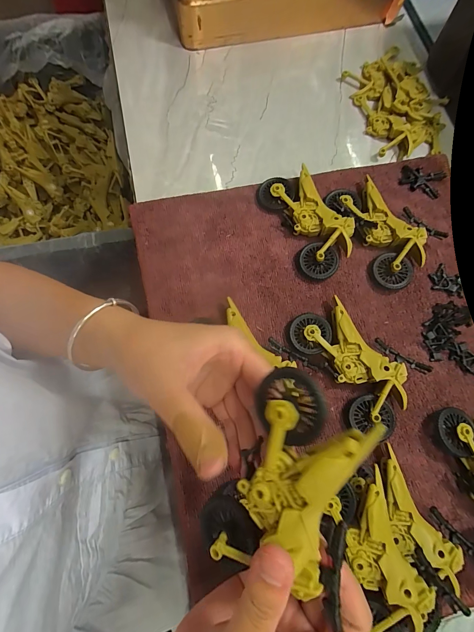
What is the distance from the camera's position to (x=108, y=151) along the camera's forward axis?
558 mm

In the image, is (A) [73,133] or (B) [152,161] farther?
(A) [73,133]

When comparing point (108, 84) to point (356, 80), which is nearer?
point (356, 80)

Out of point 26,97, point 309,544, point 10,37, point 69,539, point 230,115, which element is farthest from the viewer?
point 26,97

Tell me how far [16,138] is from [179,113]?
420 millimetres

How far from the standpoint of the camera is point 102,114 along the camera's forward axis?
59.5cm

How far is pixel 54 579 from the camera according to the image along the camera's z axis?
0.21 m

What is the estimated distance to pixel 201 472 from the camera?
0.428ft

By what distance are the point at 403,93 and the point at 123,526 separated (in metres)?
0.55

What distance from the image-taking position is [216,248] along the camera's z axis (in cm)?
30.0

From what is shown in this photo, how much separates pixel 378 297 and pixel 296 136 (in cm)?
20.7

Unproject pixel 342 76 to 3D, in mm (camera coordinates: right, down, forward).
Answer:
(126, -286, 368)

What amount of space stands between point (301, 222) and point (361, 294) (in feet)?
0.29

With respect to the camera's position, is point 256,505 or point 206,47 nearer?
point 256,505

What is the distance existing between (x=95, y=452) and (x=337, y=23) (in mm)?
568

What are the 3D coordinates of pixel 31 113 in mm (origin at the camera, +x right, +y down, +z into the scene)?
(-401, -397, 603)

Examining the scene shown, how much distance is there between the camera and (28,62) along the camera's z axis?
52.6 cm

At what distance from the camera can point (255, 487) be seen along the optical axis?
5.90 inches

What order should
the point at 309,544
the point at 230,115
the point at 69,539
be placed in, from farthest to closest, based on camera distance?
the point at 230,115
the point at 69,539
the point at 309,544

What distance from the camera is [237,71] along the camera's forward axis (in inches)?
14.67

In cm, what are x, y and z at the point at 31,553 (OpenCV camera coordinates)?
(-12.5, 14.4, 18.7)

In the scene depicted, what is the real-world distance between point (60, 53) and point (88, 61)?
5.0 cm

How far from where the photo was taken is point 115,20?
1.259 feet
